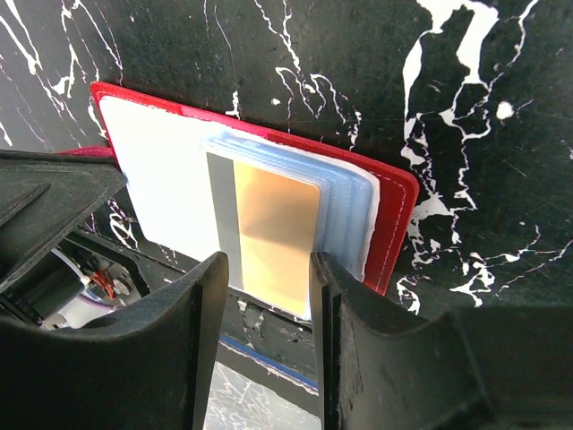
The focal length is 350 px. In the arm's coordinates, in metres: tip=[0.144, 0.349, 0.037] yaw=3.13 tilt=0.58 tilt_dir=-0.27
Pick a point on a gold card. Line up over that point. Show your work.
Gold card: at (277, 206)
Going straight down, the gripper lands at: (286, 237)
Offset right in the picture ≈ -0.005 m
Offset up in the picture ≈ 0.016 m
Picture right, in the arm's axes = (cos(yaw), sin(yaw)) = (cos(3.13), sin(3.13)) = (-1.000, 0.012)
Picture up, in the arm's axes = (-sin(yaw), cos(yaw)) = (-0.012, -1.000)
Move = offset right × picture right + offset up × picture up = -0.005 × (-1.000, 0.012) + 0.016 × (-0.012, -1.000) = (0.005, -0.016) m
New position = tip + move = (0.144, 0.349) + (0.005, -0.016) = (0.149, 0.333) m
Distance to move = √(0.005² + (-0.016)²) = 0.017 m
Lined up before moving (within 0.02 m)? 0.017 < 0.02, so yes
